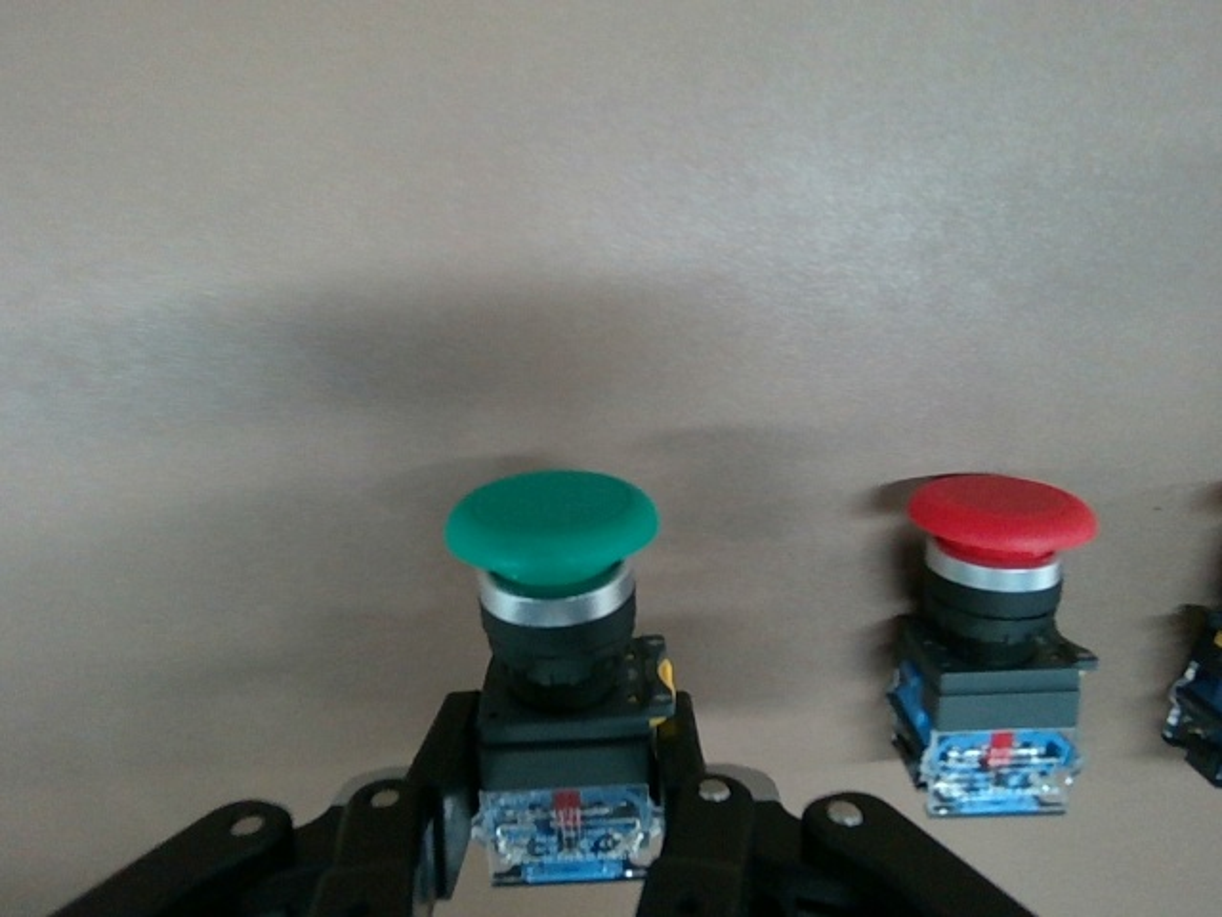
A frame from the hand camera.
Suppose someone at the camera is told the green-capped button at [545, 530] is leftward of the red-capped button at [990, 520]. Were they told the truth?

yes

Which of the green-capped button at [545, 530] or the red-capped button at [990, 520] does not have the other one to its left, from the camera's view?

the green-capped button

